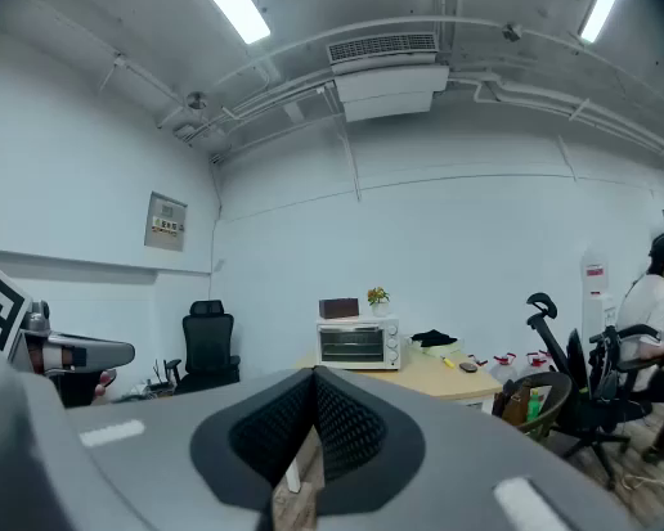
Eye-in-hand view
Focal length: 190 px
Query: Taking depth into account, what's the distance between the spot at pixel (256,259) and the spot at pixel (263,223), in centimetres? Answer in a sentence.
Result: The vector from the spot at pixel (256,259) to the spot at pixel (263,223) has a length of 42.5 cm.
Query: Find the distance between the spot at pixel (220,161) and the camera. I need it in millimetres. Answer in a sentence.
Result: From where the picture was taken, the spot at pixel (220,161) is about 2312 mm away.
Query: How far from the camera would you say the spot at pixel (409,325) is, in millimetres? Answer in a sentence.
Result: In this image, the depth of the spot at pixel (409,325) is roughly 1601 mm.
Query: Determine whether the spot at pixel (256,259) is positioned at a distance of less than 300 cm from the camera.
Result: Yes
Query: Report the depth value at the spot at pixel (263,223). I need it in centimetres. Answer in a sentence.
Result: Relative to the camera, the spot at pixel (263,223) sits at a depth of 213.8 cm.
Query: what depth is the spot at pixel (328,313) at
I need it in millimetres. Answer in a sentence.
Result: The distance from the camera to the spot at pixel (328,313) is 1023 mm.
